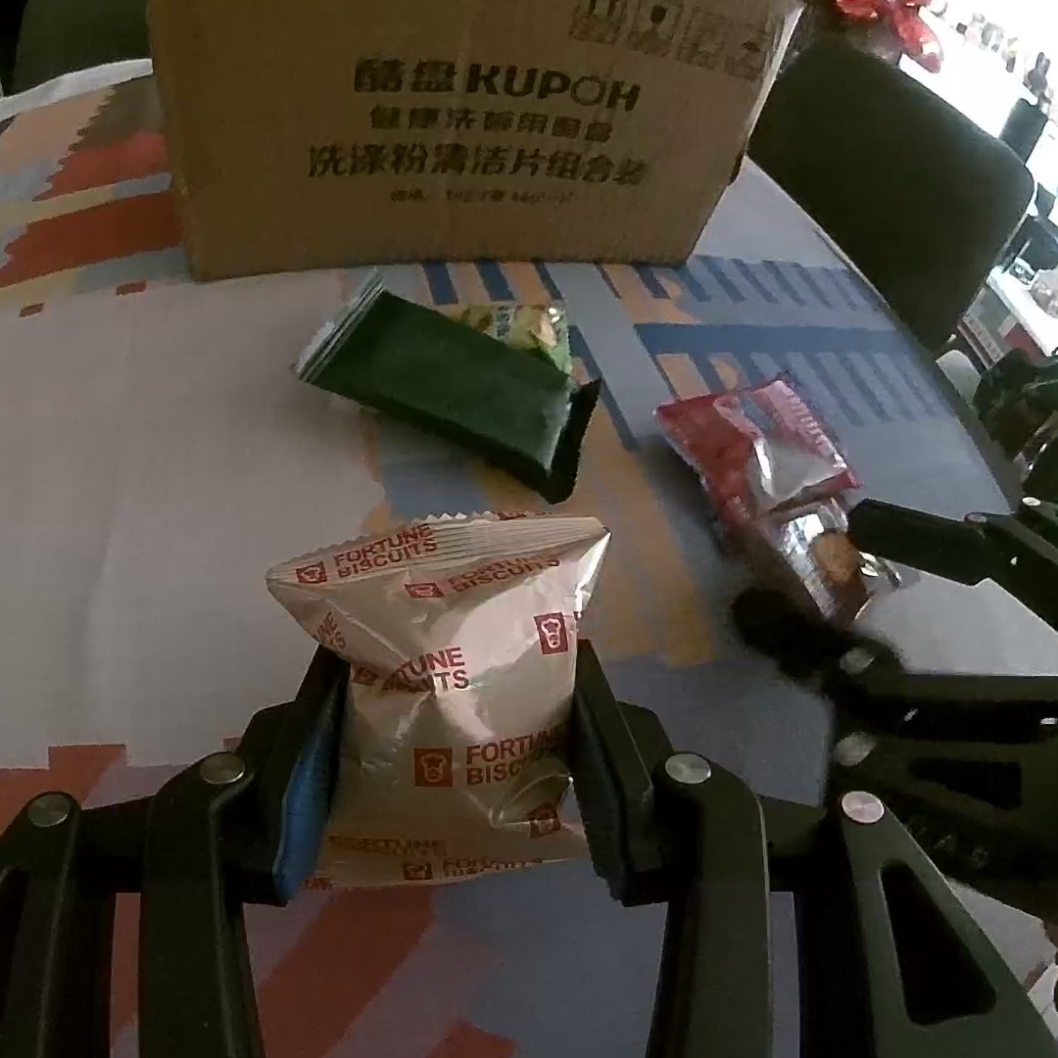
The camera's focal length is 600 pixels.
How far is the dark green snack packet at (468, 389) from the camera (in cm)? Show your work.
Real span ≈ 8.8 cm
Edge pixels: (330, 321), (580, 445)
Apparent span = sqrt((580 - 330)^2 + (445 - 321)^2) = 279 px
Depth = focal length * real span / apparent span = 600 * 8.8 / 279 = 18.9 cm
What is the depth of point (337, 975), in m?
0.108
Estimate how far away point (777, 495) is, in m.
0.178
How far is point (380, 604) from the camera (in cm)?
10.1
